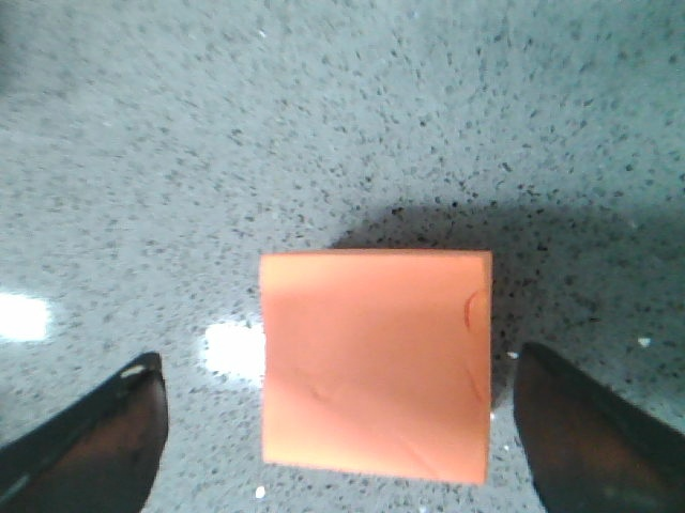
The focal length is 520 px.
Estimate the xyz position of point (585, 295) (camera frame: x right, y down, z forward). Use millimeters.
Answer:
(77, 16, 170)

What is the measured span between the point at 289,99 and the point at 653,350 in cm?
14.7

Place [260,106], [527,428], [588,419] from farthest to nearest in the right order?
[260,106] → [527,428] → [588,419]

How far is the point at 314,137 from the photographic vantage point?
189 millimetres

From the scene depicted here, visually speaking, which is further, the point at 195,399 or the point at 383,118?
the point at 195,399

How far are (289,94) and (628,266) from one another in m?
0.128

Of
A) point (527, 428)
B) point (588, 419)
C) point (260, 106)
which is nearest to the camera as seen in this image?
point (588, 419)

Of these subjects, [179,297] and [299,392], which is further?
[179,297]

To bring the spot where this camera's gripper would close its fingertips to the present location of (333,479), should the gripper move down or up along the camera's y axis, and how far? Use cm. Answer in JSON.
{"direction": "down", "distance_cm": 5.4}

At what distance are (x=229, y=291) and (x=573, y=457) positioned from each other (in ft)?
0.451

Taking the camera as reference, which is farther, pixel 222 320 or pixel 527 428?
pixel 222 320

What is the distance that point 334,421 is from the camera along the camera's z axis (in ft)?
0.402

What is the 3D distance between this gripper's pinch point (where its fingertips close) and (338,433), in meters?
0.013

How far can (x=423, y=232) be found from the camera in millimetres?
182

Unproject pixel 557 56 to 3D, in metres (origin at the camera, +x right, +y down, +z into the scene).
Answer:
(0.068, -0.061, 0.170)

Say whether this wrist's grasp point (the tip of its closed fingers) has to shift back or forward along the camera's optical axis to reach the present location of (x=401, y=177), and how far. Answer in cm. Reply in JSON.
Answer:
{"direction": "forward", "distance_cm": 6.6}

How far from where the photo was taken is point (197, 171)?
20.2 centimetres

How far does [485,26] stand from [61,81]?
6.67 inches

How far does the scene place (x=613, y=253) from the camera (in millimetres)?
168

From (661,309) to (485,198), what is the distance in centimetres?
6.4

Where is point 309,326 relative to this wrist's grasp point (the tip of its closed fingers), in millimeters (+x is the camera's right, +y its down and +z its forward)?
(-9, -13, 7)

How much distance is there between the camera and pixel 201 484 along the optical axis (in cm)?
20.7

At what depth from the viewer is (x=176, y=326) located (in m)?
0.205

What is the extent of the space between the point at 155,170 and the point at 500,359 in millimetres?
147

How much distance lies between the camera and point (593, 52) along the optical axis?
168mm

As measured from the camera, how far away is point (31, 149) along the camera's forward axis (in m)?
0.223

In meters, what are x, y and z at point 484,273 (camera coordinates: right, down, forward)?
(0.030, 0.006, 0.116)
